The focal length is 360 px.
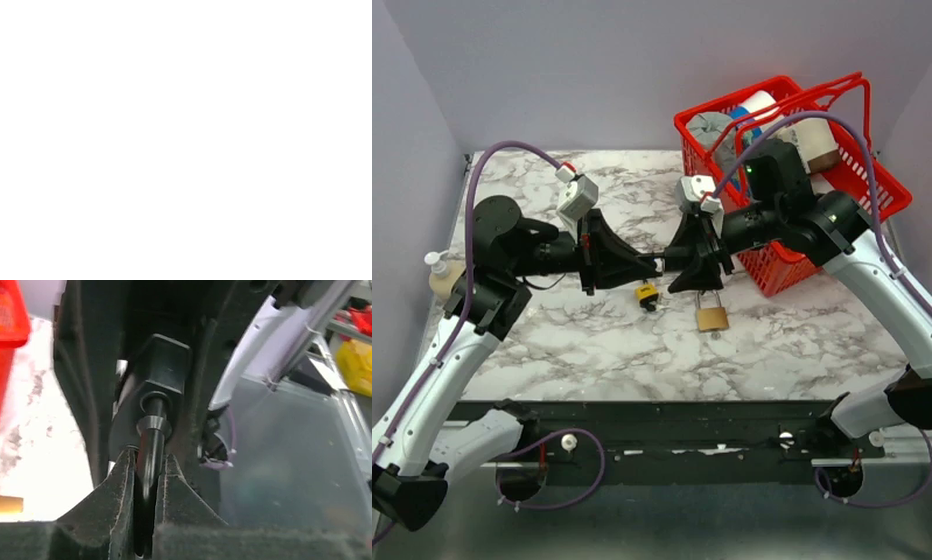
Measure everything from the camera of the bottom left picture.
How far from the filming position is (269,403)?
2.920 feet

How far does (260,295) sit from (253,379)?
0.787 metres

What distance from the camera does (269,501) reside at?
688 mm

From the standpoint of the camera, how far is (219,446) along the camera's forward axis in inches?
28.34

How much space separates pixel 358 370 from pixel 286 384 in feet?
6.816

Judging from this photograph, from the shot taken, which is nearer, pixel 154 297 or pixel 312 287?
pixel 154 297

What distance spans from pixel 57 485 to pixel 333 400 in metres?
0.787

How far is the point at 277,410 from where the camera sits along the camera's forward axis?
2.900 feet

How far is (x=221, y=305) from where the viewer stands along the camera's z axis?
155 mm

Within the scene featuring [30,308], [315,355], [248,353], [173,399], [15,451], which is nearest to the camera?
[173,399]

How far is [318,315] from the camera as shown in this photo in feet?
2.603

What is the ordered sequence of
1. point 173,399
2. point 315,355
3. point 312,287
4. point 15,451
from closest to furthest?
point 173,399 → point 312,287 → point 15,451 → point 315,355

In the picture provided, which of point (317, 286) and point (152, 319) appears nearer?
point (152, 319)

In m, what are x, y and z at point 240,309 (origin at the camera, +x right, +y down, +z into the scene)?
(0.024, -0.049, 0.158)

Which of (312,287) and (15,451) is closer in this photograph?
(312,287)

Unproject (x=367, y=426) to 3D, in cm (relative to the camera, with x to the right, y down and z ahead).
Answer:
(49.0, 1.6, 98.9)

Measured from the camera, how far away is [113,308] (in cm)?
13.8

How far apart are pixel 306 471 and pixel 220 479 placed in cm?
22.1

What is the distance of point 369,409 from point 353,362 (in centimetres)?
38.3

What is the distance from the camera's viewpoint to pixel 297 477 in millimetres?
763

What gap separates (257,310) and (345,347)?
3060mm

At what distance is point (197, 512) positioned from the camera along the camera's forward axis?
85 mm

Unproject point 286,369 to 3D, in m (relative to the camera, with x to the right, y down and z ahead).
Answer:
(0.253, -0.128, 0.913)
